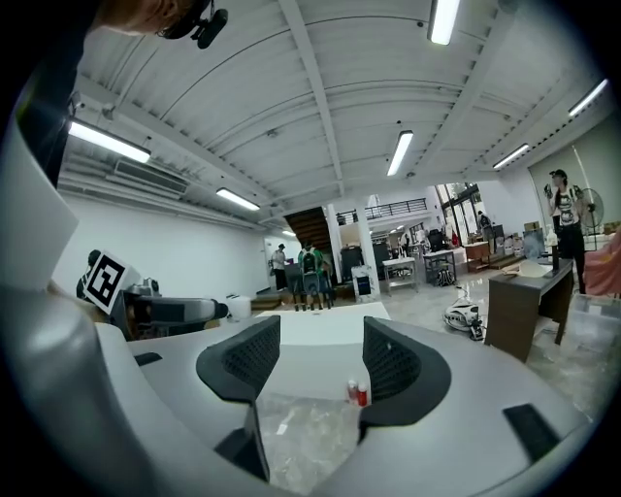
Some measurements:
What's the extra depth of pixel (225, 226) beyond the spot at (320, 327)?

The offset in depth of pixel (225, 226) relative to the spot at (320, 327) is 8.5 ft.

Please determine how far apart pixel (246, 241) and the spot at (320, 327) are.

The distance from pixel (246, 241) to the spot at (320, 327) is 14.0 ft.

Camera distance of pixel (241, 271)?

Seen from the camera, pixel (241, 271) lies at a depth of 13.5 ft.

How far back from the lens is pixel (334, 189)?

The depth of pixel (334, 189) is 12.4 ft.

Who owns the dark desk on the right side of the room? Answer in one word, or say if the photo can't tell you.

Unknown

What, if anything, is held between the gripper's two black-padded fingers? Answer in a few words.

Nothing, the gripper is open

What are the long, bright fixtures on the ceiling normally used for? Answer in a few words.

Lighting the room

